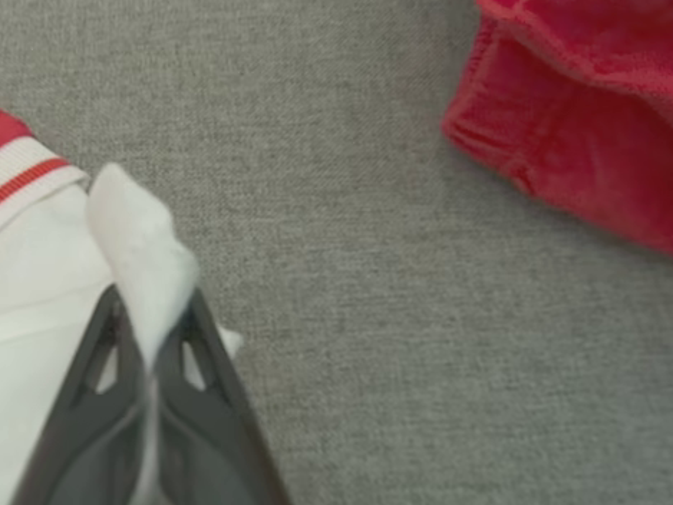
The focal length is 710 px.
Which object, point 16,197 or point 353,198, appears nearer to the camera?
point 16,197

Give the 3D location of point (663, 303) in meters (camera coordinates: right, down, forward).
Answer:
(0.058, 0.009, 0.151)

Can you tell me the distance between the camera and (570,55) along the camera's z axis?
0.359 ft

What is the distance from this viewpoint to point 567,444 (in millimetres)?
136

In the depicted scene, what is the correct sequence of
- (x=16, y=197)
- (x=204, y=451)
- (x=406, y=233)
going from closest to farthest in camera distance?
(x=204, y=451) < (x=16, y=197) < (x=406, y=233)

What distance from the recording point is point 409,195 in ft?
0.509

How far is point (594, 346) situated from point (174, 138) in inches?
3.54

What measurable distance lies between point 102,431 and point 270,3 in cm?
13.4

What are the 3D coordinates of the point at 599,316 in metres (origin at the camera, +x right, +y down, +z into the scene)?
(0.046, 0.012, 0.148)

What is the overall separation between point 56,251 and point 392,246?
0.216 feet

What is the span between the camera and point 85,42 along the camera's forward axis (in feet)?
0.537

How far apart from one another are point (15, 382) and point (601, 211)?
10.8 cm

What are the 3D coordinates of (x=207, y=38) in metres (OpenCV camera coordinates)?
(-0.030, -0.052, 0.170)

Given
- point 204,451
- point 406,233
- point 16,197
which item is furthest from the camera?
point 406,233

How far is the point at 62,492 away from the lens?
0.063 metres

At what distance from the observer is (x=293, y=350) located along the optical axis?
0.444 ft

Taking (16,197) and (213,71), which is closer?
(16,197)

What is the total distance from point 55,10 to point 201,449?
138mm

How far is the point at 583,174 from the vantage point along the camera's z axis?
14.2cm

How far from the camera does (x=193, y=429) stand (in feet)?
0.244

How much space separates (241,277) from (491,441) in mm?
52

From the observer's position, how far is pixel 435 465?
131 mm

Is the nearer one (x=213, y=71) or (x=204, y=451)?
(x=204, y=451)
